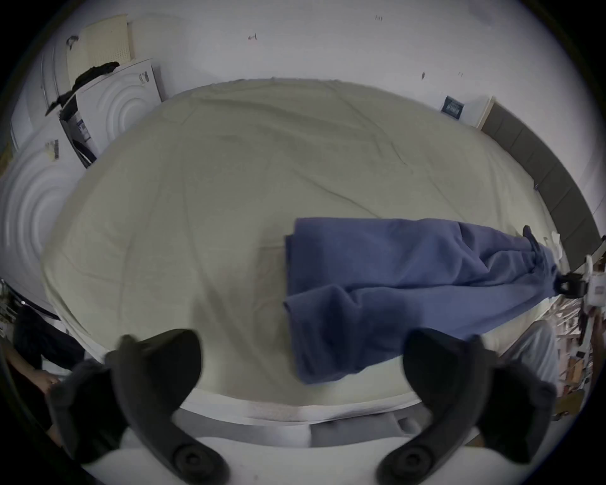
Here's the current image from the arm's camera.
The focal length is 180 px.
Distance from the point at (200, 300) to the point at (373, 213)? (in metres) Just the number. 0.215
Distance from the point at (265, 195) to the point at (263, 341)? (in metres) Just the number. 0.168
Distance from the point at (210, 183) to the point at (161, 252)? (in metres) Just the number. 0.121
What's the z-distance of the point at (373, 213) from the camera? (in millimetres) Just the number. 208
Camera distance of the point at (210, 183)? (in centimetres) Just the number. 23.4
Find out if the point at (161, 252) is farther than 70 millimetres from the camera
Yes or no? yes
